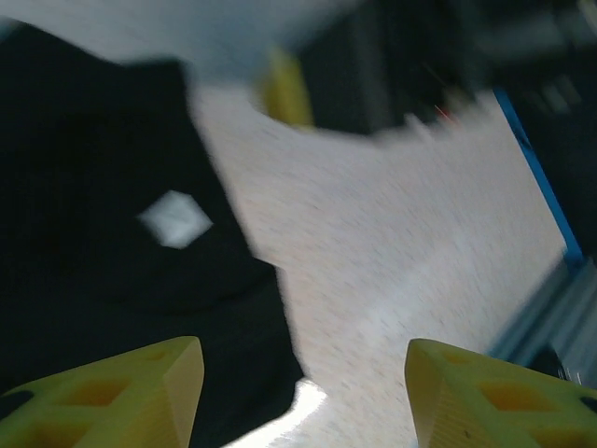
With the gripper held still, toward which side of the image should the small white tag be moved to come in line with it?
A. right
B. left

A

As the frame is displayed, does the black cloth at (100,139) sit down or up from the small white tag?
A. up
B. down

A

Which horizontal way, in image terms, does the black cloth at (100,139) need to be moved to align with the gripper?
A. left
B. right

B

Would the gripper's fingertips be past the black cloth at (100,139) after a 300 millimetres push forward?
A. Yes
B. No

A

